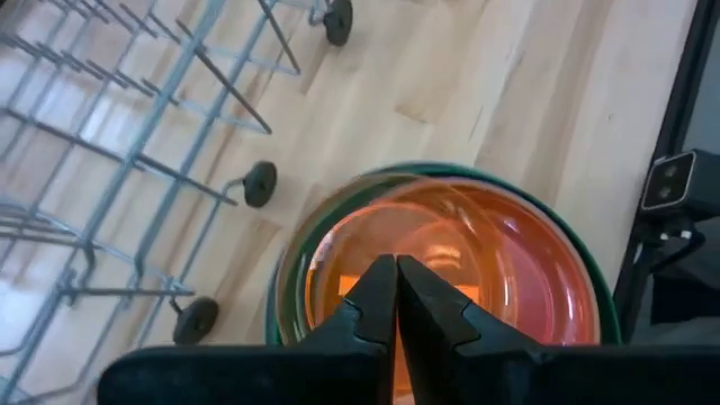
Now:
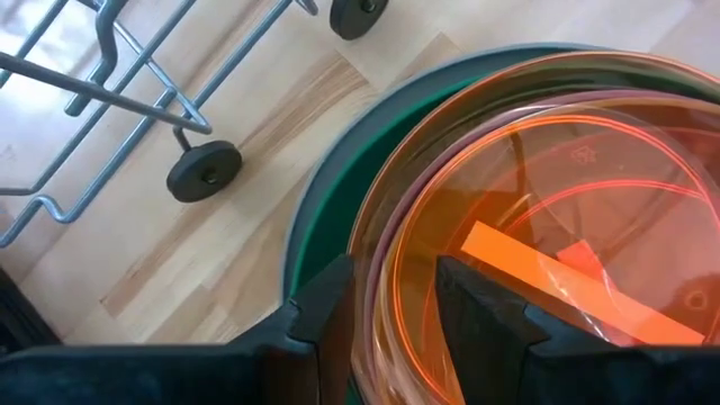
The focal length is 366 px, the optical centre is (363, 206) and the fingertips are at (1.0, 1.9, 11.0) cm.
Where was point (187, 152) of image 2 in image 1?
[180, 315]
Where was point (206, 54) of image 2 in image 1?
[175, 245]
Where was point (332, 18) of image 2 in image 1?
[247, 200]
